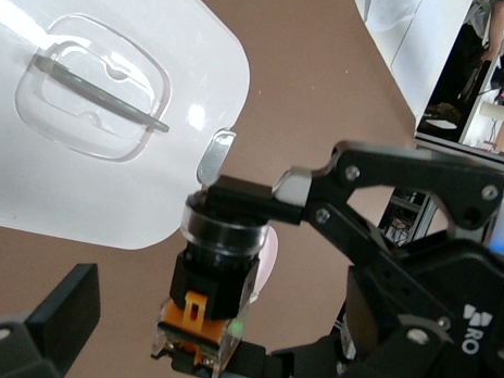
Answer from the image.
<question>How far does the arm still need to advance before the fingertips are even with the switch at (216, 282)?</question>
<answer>Around 0.8 inches to go.</answer>
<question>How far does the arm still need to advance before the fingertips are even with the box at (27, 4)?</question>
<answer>Around 4.7 inches to go.</answer>
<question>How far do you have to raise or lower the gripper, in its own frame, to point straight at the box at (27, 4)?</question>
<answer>Go 5.2 inches up.</answer>
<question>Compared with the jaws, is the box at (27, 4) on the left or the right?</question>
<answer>Looks like left.</answer>
